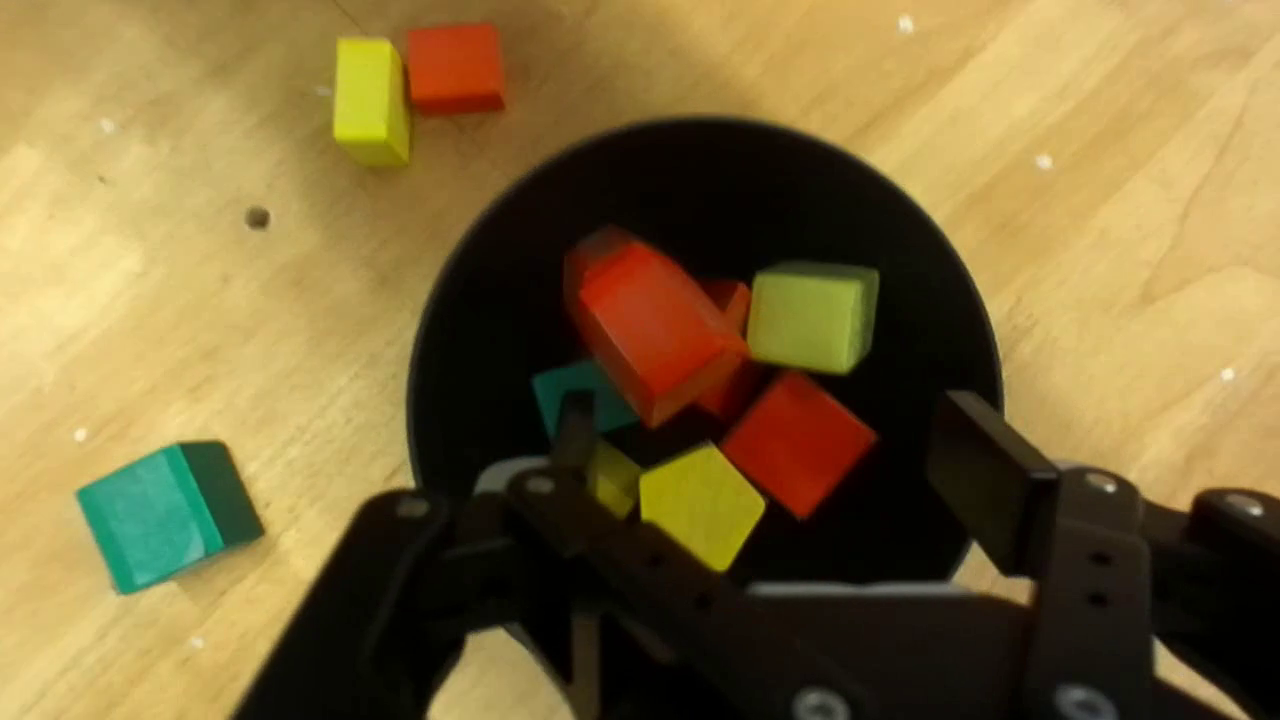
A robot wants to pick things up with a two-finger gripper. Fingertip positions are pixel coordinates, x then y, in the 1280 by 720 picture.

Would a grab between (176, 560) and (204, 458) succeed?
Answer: No

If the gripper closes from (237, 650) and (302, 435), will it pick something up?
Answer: No

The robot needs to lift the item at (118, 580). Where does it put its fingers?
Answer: [[162, 618], [218, 402]]

